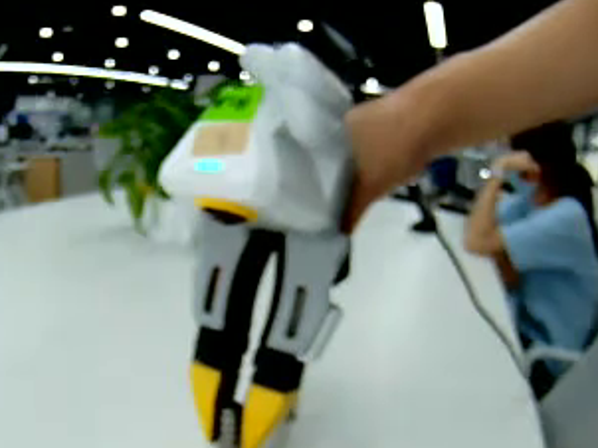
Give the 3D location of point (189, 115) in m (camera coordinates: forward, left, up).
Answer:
(0.673, 0.177, 0.186)

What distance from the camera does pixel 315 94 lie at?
0.152m

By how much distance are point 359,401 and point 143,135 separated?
0.576m

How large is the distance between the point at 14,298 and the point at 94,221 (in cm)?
46.0

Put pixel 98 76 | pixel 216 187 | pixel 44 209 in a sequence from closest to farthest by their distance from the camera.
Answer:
pixel 216 187, pixel 44 209, pixel 98 76

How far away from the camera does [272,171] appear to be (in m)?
0.155

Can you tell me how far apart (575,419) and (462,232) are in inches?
38.45

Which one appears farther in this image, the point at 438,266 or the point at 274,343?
the point at 438,266

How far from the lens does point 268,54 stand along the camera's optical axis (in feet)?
0.516

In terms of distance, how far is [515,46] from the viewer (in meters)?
0.227

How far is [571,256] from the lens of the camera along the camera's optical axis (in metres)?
0.902

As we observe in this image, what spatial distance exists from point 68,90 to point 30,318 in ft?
19.416

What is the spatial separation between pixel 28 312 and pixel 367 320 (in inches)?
15.96

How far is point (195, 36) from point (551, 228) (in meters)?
5.430

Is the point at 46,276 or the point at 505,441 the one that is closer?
the point at 505,441

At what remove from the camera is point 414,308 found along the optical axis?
0.560m

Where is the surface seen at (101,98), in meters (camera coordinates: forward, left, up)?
(5.528, 2.788, 1.982)

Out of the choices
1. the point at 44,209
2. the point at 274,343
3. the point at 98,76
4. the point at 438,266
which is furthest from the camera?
the point at 98,76

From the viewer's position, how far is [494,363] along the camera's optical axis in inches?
16.56

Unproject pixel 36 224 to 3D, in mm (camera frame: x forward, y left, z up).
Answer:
(813, 580, 27)

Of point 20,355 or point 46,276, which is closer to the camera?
point 20,355

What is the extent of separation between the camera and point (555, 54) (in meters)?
0.217

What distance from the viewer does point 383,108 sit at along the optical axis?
0.228m
